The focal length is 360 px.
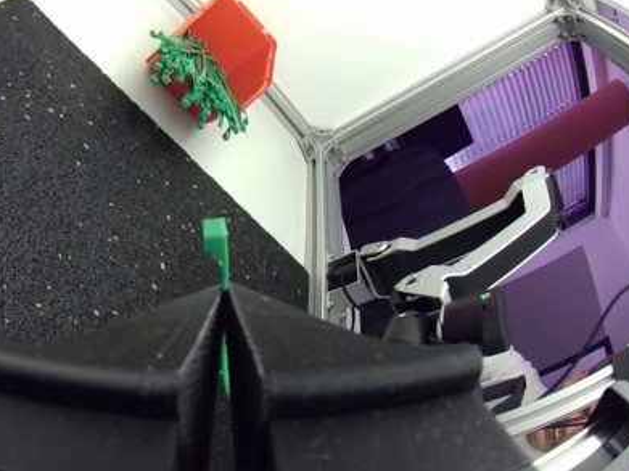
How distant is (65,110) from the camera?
0.910ft

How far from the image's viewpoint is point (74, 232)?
0.26 metres

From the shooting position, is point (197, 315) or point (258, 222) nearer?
point (197, 315)

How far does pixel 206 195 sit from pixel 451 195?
83.4cm

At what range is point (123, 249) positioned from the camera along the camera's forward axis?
0.30 metres

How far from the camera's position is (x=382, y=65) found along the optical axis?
742 mm

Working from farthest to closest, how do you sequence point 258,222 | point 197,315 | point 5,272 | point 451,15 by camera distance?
point 451,15 → point 258,222 → point 5,272 → point 197,315

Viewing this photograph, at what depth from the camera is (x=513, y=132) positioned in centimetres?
277.0

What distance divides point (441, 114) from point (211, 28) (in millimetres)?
1587

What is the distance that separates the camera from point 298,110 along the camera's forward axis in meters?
0.82

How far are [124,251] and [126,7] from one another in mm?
425

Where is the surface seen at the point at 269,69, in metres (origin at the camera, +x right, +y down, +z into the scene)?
(-0.060, -0.247, 0.504)

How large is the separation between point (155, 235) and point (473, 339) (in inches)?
12.52

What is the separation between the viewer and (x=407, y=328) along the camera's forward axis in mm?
323

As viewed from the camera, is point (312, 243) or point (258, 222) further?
point (312, 243)

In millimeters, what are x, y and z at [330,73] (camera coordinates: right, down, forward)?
(49, -356, 756)

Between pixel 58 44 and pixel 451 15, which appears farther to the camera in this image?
pixel 451 15

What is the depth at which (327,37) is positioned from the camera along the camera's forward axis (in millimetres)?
696

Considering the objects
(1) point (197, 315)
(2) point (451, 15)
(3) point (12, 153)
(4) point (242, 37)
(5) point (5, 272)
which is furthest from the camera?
(2) point (451, 15)

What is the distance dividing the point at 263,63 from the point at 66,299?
0.46 metres

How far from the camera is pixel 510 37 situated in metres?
0.65

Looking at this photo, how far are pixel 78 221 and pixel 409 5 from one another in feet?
2.39

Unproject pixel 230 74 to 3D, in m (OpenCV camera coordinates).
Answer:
(-0.143, -0.291, 0.601)
